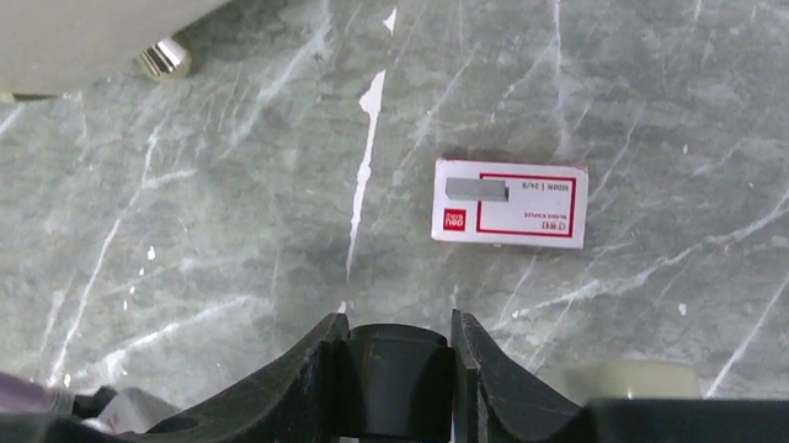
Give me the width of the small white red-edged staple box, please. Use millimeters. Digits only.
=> 35
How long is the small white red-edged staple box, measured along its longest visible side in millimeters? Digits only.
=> 68
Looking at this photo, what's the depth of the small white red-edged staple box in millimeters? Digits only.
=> 241
